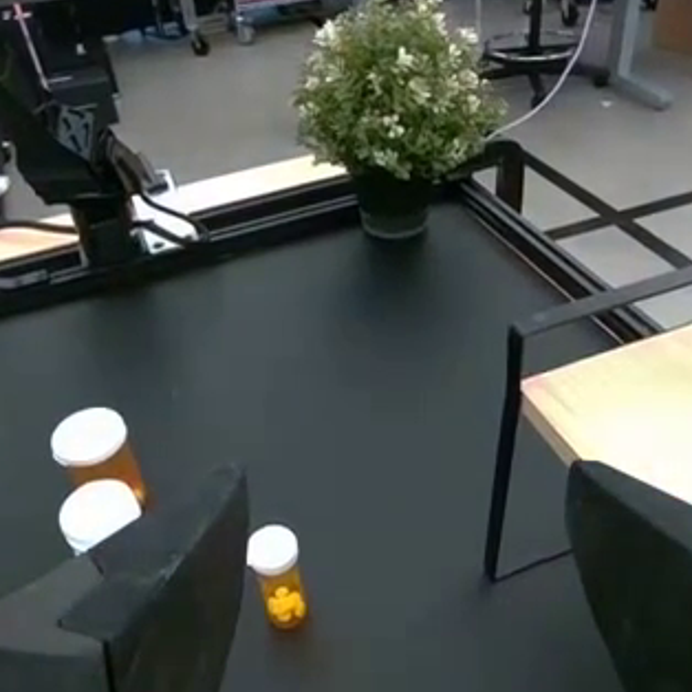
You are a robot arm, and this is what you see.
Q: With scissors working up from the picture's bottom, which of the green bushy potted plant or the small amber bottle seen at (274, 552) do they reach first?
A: The small amber bottle
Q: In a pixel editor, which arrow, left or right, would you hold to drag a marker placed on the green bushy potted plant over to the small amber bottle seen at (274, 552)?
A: Left
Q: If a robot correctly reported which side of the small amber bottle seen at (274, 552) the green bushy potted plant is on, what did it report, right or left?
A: Right
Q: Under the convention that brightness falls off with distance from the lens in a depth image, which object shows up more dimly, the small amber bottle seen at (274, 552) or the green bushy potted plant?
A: The green bushy potted plant
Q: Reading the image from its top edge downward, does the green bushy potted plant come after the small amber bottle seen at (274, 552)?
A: No
